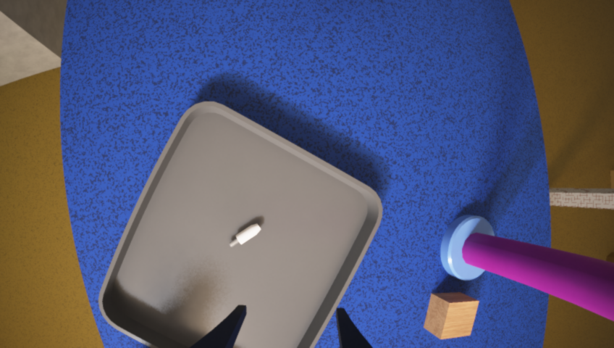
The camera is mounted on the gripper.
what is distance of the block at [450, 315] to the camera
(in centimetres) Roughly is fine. About 35 cm
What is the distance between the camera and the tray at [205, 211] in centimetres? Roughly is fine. About 33 cm
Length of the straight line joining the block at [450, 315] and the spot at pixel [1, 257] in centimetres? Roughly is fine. About 173 cm
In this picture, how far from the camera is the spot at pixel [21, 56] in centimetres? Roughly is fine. About 84 cm
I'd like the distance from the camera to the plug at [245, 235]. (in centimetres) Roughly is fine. About 33 cm
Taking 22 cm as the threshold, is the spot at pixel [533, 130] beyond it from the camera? Yes
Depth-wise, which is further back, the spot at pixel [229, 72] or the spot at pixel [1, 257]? The spot at pixel [1, 257]
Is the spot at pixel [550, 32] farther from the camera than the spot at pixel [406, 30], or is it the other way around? The spot at pixel [550, 32]
